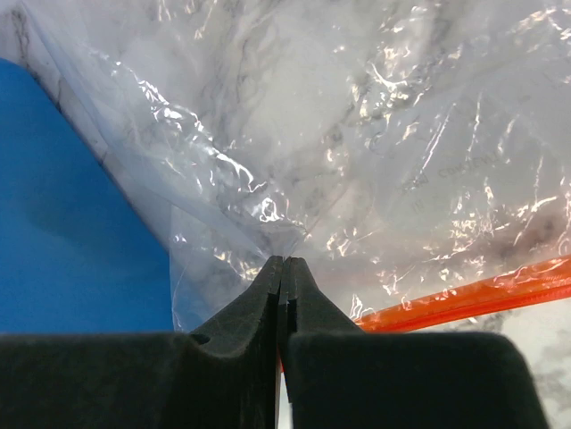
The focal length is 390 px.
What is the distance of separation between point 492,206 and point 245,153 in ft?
0.409

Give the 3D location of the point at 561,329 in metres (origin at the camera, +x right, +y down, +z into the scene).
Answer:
(0.130, 0.054, 0.174)

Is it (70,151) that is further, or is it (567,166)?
(70,151)

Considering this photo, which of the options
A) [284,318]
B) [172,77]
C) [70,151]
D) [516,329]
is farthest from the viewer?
[70,151]

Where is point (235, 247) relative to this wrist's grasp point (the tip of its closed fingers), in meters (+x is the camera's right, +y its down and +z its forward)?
(-0.030, 0.000, 0.086)

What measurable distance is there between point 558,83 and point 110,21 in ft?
0.723

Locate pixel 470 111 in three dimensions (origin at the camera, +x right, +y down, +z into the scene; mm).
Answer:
(78, -43, 158)

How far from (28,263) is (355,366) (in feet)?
0.602

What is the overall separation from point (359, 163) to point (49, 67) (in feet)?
0.661

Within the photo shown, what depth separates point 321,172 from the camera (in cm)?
19.6

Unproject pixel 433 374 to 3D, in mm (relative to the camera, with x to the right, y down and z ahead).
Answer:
(12, 13, 31)

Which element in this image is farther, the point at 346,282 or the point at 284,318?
the point at 346,282

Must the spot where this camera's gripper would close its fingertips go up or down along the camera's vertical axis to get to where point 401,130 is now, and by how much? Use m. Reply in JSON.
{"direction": "up", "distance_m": 0.057}

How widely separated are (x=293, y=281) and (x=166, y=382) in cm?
8.3

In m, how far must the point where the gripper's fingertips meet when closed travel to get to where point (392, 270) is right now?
0.075

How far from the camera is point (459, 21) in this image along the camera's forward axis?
0.149 meters

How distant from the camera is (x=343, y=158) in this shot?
0.189 m

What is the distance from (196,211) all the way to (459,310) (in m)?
0.157

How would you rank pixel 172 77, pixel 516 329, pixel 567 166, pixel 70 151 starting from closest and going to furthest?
1. pixel 567 166
2. pixel 516 329
3. pixel 172 77
4. pixel 70 151

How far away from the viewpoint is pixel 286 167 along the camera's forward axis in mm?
203

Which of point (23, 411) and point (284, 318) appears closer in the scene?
point (23, 411)

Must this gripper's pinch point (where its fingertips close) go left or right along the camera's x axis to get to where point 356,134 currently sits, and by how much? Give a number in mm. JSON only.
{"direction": "right", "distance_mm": 33}

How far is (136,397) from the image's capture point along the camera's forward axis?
0.031m

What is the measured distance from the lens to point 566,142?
14.8cm

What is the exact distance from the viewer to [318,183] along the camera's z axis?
0.651 ft

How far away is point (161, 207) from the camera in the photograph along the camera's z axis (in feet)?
0.816

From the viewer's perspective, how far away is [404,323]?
0.659 feet
